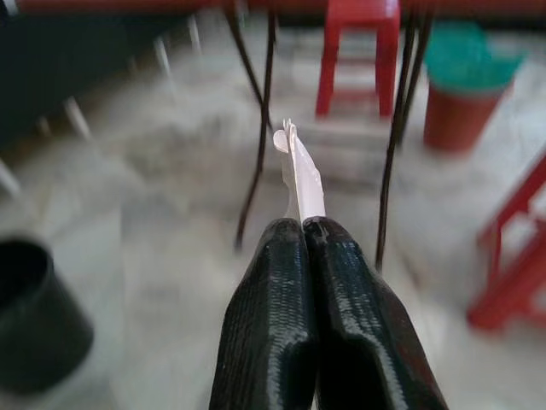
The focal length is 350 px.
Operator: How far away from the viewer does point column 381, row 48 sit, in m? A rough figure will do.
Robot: 1.01 m.
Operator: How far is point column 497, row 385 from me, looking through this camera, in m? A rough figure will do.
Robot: 0.76 m.
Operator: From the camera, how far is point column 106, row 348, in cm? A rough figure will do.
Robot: 86 cm.
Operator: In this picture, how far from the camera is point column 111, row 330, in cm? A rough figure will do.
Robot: 89 cm.
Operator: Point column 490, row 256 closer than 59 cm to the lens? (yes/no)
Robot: No.
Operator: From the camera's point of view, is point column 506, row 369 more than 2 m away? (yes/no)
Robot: No.
